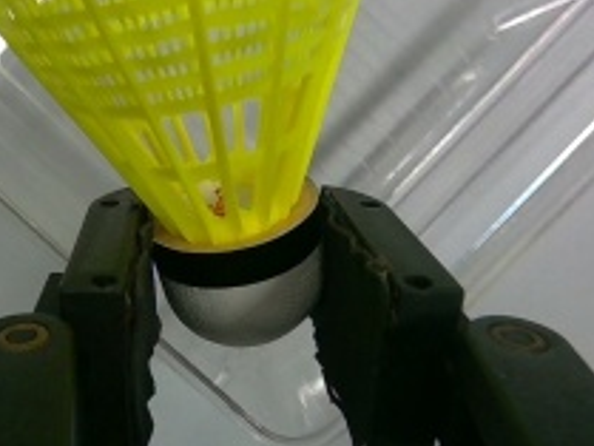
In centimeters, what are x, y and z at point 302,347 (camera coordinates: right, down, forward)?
(0.1, 3.9, 19.5)

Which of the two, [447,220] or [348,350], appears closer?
[348,350]

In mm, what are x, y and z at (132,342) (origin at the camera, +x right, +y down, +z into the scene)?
(-21, 15, 75)

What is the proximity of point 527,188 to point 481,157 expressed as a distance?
0.017 meters

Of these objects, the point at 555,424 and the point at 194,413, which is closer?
the point at 555,424

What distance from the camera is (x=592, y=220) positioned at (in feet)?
0.672

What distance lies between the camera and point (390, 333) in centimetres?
7.7

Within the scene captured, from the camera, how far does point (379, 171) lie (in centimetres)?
19.2

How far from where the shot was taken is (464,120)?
0.637ft

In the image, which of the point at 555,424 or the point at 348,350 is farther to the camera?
the point at 348,350

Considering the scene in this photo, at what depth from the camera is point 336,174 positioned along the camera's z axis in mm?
190

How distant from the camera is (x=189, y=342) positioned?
0.188 m

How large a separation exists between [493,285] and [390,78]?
7.0 cm

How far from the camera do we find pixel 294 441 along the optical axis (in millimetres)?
198

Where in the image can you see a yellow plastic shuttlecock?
[200, 49]

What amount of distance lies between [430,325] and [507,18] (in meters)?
0.143

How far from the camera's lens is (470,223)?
19.8cm
